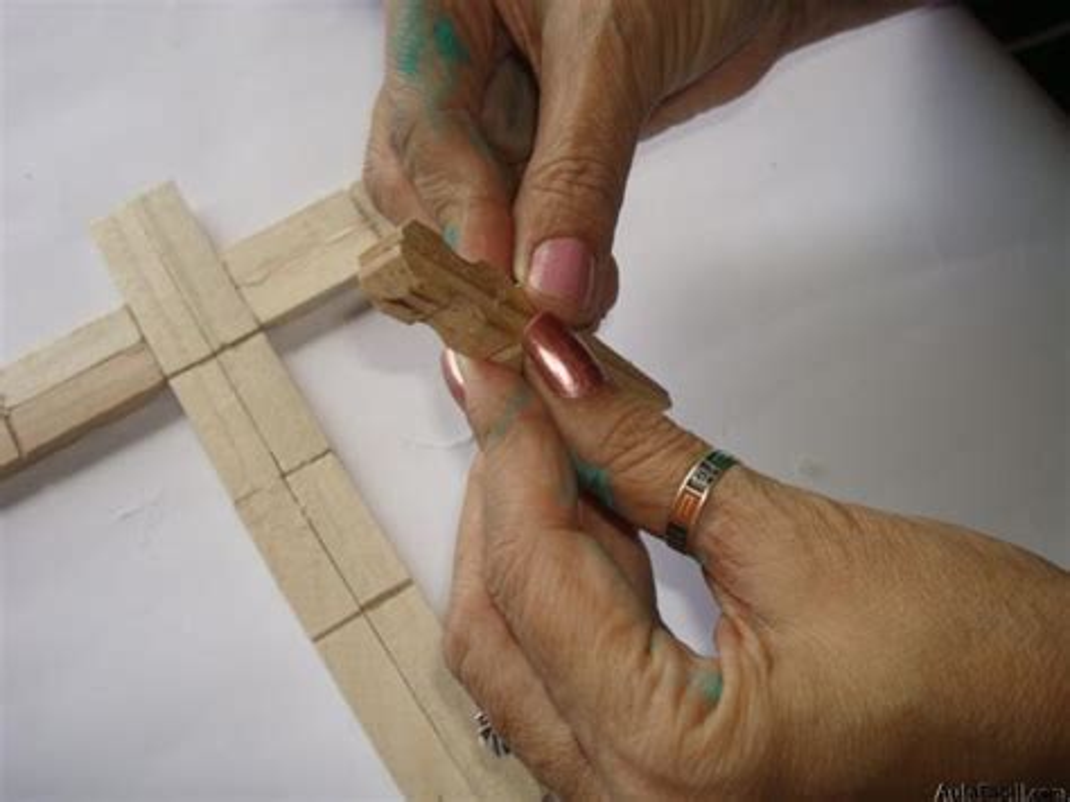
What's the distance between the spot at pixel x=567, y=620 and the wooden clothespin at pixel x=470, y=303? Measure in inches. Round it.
3 inches.

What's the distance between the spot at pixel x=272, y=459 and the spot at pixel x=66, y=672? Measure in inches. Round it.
3 inches.

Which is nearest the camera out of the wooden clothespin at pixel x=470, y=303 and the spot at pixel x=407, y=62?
The wooden clothespin at pixel x=470, y=303.

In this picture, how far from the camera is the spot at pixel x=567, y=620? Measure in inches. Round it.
12 inches.

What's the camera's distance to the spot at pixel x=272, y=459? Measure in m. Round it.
0.42 metres.

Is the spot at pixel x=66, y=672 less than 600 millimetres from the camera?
Yes.

